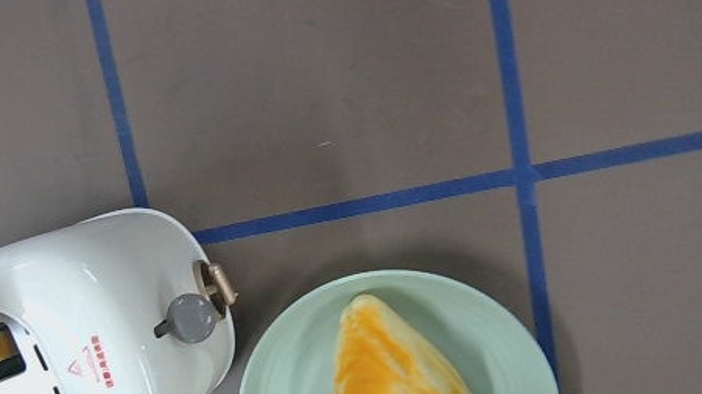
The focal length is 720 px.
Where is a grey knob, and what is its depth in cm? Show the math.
Location: (190, 320)
Endpoints: (167, 313), (216, 323)
Size in the image = sqrt((216 - 167)^2 + (323 - 313)^2) = 50 px
Actual size: about 2.4 cm
Distance = focal length * actual size / size in the image = 720 * 2.4 / 50 = 34.6 cm
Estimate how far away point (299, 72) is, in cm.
44.3
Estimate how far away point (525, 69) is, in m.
0.418
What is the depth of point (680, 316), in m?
0.429
